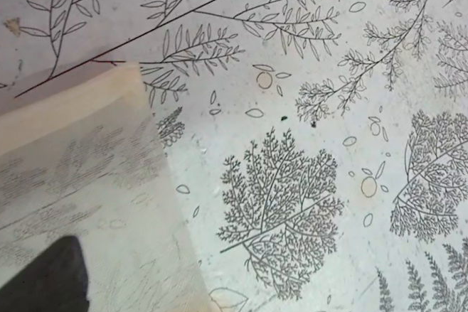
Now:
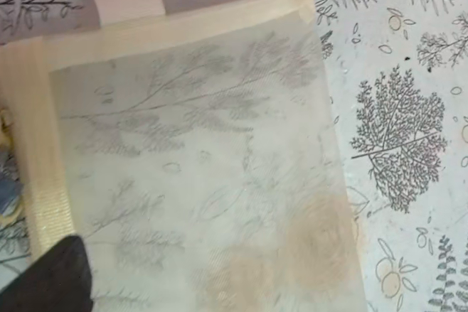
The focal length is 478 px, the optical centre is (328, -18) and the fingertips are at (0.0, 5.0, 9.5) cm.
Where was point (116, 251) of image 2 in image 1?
out of view
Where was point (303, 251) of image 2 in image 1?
out of view
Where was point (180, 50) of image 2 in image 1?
out of view
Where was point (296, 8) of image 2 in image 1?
[119, 95]
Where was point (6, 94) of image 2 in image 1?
out of view
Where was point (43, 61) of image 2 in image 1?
out of view
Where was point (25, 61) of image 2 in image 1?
out of view
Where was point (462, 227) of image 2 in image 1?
[371, 297]
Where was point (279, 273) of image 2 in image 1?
out of view
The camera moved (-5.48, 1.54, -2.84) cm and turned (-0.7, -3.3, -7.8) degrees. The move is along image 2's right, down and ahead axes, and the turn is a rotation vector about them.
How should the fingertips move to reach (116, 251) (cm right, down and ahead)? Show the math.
In image 1: out of view, so can't triangulate
Depth ≈ 16.7 cm
Right of the camera ≈ -7.4 cm
Down from the camera ≈ 8.8 cm
From the fingertips = (right, down, depth) - fingertips = (-7.4, 8.8, 16.7) - (0.0, 5.0, 9.5) = (-7.4, 3.8, 7.2) cm
Between the fingers? no
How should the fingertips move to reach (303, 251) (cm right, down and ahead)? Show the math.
In image 1: out of view, so can't triangulate
Depth ≈ 20.1 cm
Right of the camera ≈ -1.0 cm
Down from the camera ≈ 10.6 cm
From the fingertips = (right, down, depth) - fingertips = (-1.0, 10.6, 20.1) - (0.0, 5.0, 9.5) = (-1.0, 5.6, 10.6) cm
Between the fingers? no
